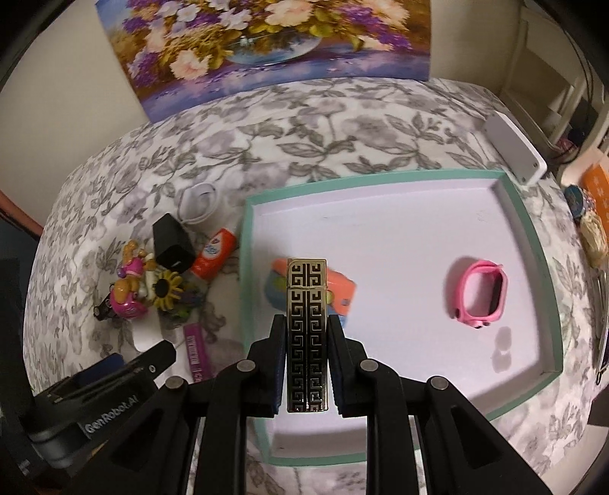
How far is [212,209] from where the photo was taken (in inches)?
8.88

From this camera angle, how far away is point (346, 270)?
0.20 meters

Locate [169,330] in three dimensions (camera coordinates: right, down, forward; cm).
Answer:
(-13.0, 6.7, 19.4)

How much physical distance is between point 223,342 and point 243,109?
34.5 centimetres

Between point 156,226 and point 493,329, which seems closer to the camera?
point 493,329

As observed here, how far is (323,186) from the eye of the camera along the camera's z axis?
20.4 centimetres

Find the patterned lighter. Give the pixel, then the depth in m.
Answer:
(306,335), 0.107 m

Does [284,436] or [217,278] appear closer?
[284,436]

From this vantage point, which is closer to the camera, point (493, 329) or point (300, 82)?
point (493, 329)

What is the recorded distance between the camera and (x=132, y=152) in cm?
35.1

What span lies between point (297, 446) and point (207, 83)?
0.55 metres

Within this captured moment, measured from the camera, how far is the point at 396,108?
0.26 meters

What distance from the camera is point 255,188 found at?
24.7 centimetres

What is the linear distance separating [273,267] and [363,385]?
0.13 meters

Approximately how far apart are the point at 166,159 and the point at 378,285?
35.7 cm

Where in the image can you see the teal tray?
(533,244)

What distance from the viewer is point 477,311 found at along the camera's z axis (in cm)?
16.3

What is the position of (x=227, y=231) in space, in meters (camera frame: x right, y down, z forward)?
(-0.072, -0.029, 0.213)

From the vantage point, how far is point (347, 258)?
202mm
